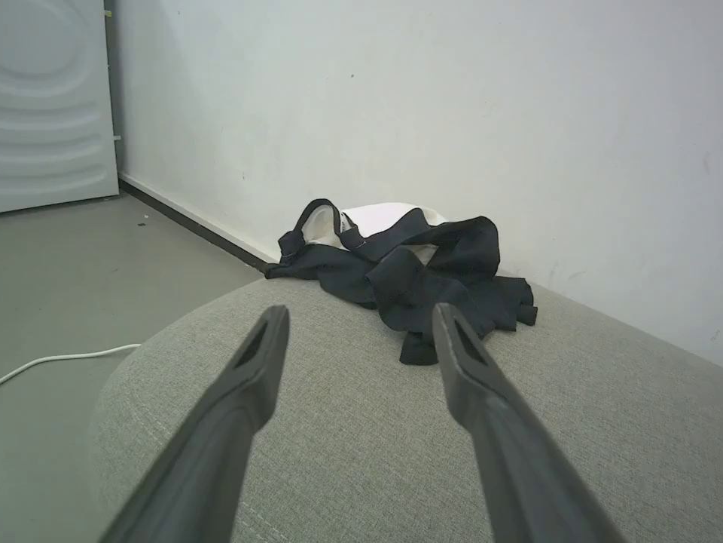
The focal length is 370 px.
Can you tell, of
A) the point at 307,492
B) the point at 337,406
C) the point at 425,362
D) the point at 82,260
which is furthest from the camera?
the point at 82,260

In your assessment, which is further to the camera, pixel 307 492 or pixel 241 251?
pixel 241 251

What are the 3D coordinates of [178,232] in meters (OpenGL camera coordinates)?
(-0.630, 0.133, -1.288)

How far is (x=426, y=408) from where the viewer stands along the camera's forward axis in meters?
0.292

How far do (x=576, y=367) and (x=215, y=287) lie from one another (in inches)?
36.77

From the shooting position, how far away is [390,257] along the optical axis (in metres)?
0.357

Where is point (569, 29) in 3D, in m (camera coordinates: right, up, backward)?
(0.320, 0.373, -0.538)

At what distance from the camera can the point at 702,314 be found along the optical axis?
1.823 ft

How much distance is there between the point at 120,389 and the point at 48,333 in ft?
2.214

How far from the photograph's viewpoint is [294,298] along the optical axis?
0.405 metres

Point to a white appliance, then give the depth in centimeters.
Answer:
[15, 105], 103.6 centimeters

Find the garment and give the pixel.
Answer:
(407,272)

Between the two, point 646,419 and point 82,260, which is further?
point 82,260

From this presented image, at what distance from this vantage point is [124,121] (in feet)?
4.344

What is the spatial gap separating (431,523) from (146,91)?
1426 millimetres

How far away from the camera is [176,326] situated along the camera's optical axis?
0.376 m

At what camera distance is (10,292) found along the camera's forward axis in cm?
88.6

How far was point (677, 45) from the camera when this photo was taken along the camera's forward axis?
0.474m

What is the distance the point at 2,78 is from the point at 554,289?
149.8cm
